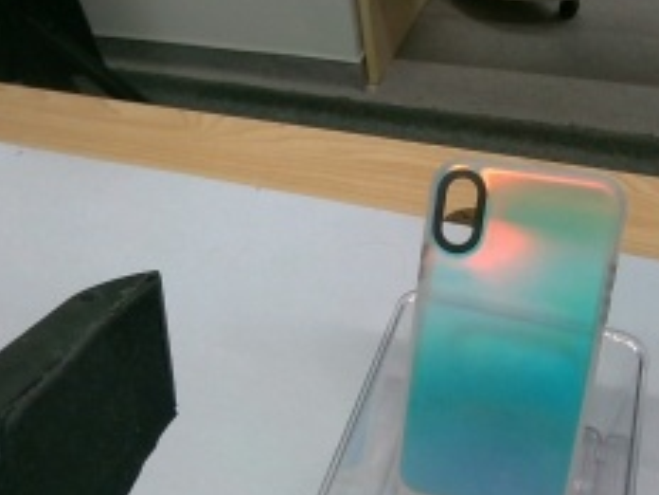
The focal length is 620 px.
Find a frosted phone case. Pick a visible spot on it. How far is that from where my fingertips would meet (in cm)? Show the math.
Where the fingertips would meet: at (444, 291), depth ≈ 11.2 cm
Frosted phone case: at (515, 280), depth ≈ 23.6 cm
Forward = object depth - fingertip depth = 23.6 - 11.2 = 12.4 cm
Right of the fingertips ≈ 3.7 cm
Down from the fingertips ≈ 0.3 cm
Distance = sqrt(forward^2 + right^2 + down^2) = sqrt(12.4^2 + 3.7^2 + 0.3^2) = 12.9 cm
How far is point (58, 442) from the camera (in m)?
0.066
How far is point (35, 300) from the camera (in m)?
0.373
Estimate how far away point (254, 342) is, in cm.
34.0
